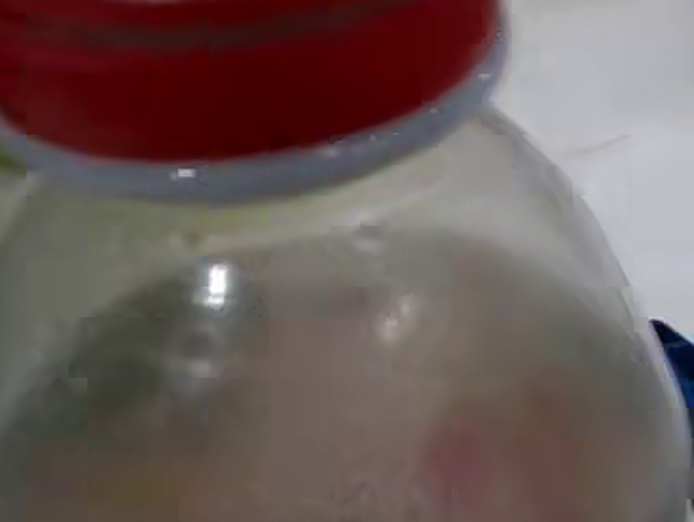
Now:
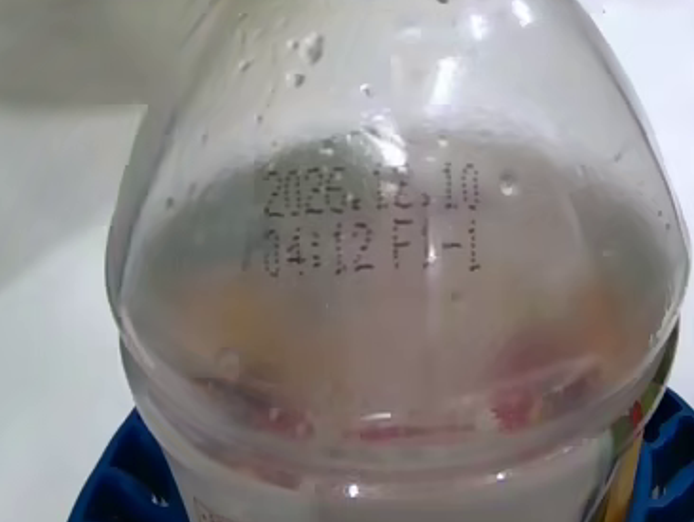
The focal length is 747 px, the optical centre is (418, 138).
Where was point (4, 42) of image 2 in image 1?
out of view
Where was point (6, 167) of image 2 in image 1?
out of view
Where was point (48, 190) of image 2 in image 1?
out of view
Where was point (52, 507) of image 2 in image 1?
out of view
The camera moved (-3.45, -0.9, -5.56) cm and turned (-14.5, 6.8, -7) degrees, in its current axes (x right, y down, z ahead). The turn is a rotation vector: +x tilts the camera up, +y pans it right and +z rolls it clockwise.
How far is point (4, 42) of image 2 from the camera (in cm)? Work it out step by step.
Match in image 1: out of view, so can't triangulate
Depth by eye ~ 34.3 cm
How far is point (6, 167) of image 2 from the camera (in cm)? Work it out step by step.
Match in image 1: out of view, so can't triangulate
Depth by eye ~ 29.9 cm
